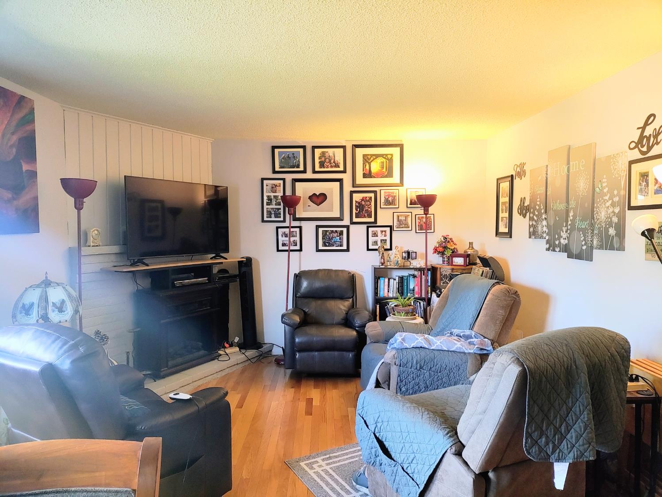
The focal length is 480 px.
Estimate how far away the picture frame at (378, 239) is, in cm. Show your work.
Edge pixels: (376, 225), (376, 251)
Physical span: about 29.3 cm
Apparent span = 251 - 225 = 26 px
Distance = focal length * physical span / apparent span = 480 * 29.3 / 26 = 540.9 cm
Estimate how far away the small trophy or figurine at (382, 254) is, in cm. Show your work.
Edge pixels: (381, 244), (382, 266)
Physical span: about 24.0 cm
Apparent span = sqrt((382 - 381)^2 + (266 - 244)^2) = 22 px
Distance = focal length * physical span / apparent span = 480 * 24.0 / 22 = 523.6 cm
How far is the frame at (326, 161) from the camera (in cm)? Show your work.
Edge pixels: (312, 159), (346, 159)
Physical span: about 37.8 cm
Apparent span = 346 - 312 = 34 px
Distance = focal length * physical span / apparent span = 480 * 37.8 / 34 = 533.6 cm
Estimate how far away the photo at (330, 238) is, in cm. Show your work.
Edge pixels: (316, 238), (349, 238)
Physical span: about 37.6 cm
Apparent span = 349 - 316 = 33 px
Distance = focal length * physical span / apparent span = 480 * 37.6 / 33 = 546.9 cm
